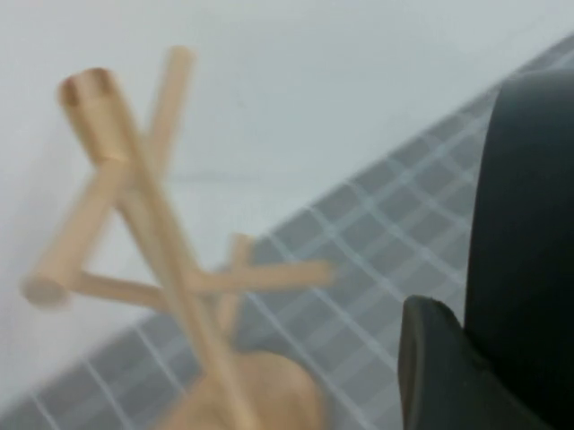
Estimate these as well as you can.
Question: i need the depth for pixel (218, 182)
A rough figure will do.
Answer: About 44 cm.

Question: Which one's nearer, pixel (152, 19) or pixel (455, 168)?
Answer: Pixel (152, 19).

Question: For this image, is pixel (286, 215) less than 23 cm away from the camera? True or false?
Answer: False.

